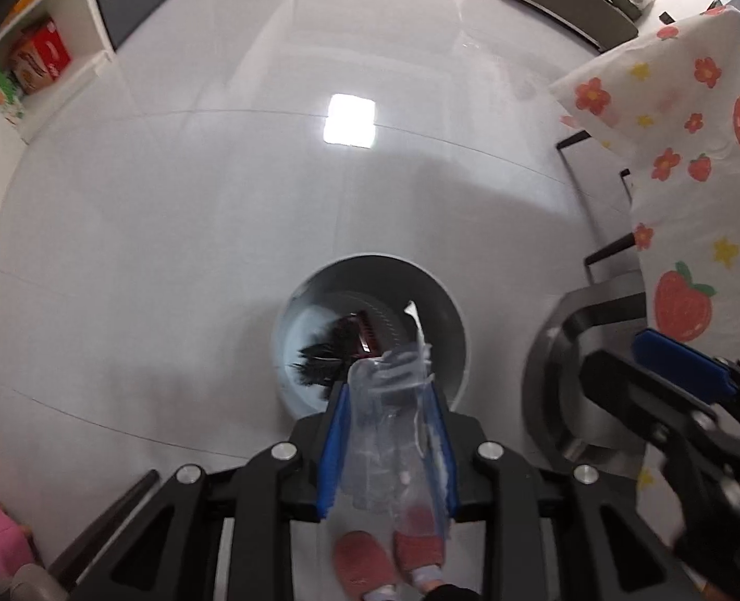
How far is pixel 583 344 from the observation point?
2.248ft

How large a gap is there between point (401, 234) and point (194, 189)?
47.3 cm

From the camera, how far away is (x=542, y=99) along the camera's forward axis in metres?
0.914

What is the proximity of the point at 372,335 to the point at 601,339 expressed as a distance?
24.84 inches

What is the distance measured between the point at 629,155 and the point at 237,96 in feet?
2.821

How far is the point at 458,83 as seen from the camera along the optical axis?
0.828 metres

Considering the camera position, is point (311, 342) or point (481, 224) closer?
point (311, 342)

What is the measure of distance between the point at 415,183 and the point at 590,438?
798mm

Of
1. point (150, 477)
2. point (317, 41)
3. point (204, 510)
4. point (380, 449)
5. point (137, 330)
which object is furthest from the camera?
point (317, 41)

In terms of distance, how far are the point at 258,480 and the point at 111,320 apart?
689mm

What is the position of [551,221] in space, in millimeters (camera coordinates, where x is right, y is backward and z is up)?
(509, -782, 230)

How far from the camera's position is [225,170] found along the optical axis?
626mm

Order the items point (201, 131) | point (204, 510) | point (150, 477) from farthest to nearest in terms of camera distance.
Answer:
point (201, 131) → point (150, 477) → point (204, 510)

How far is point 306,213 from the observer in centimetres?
64.5

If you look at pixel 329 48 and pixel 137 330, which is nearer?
pixel 137 330

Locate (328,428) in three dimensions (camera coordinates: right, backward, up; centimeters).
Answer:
(-1.3, -8.9, -3.8)

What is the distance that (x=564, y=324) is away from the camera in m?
0.630

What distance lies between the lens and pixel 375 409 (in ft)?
0.361

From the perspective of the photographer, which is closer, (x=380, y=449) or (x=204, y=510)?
(x=204, y=510)

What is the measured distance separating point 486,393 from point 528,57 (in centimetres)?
140.1

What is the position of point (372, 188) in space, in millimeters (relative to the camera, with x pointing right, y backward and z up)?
(3, -687, 251)

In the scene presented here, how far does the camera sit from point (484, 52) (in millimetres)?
911

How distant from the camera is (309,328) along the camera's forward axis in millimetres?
555
